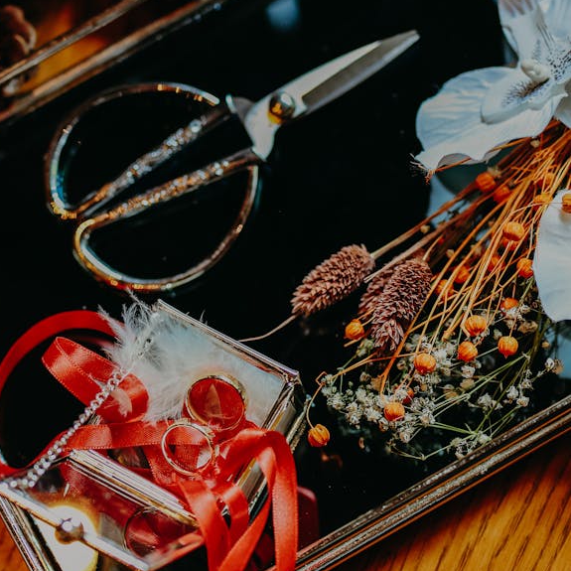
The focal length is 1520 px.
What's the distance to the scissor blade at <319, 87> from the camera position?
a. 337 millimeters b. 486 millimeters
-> b.
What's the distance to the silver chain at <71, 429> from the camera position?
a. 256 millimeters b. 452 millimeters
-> b.
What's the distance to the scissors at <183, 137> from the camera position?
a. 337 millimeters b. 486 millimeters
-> b.
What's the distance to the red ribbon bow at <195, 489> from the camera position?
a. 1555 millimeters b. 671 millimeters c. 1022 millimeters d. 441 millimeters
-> d.
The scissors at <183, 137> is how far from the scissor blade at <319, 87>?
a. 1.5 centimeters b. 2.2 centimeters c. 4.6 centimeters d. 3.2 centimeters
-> c.
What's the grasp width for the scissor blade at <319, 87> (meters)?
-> 0.012 meters.
